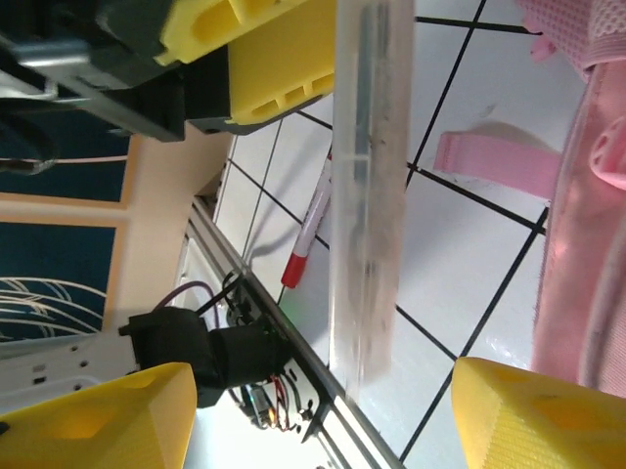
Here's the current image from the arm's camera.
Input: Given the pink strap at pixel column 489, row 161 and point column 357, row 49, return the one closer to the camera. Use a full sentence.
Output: The pink strap at pixel column 489, row 161 and point column 357, row 49 differ in depth, and the closer of them is point column 357, row 49.
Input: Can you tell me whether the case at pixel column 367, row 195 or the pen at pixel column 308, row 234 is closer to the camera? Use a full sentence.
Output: Of the case at pixel column 367, row 195 and the pen at pixel column 308, row 234, the lower depth value goes to the case.
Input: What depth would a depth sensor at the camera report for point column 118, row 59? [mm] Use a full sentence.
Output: The distance between the lens and point column 118, row 59 is 78 millimetres.
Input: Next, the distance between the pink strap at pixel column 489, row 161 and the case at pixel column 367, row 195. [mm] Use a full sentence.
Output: The vector from the pink strap at pixel column 489, row 161 to the case at pixel column 367, row 195 has a length of 156 millimetres.
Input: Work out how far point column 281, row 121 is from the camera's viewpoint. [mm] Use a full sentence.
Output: In camera coordinates, point column 281, row 121 has a depth of 435 millimetres.
